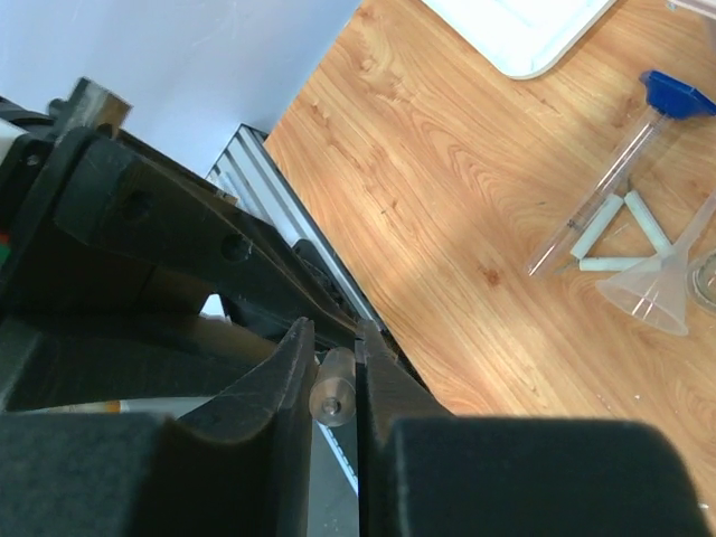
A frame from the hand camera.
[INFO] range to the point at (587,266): 372 millimetres
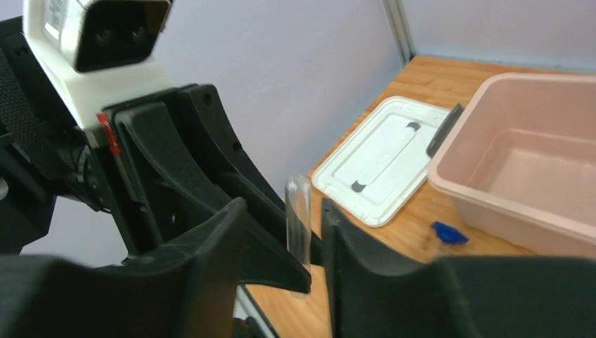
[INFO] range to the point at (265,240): 153 millimetres
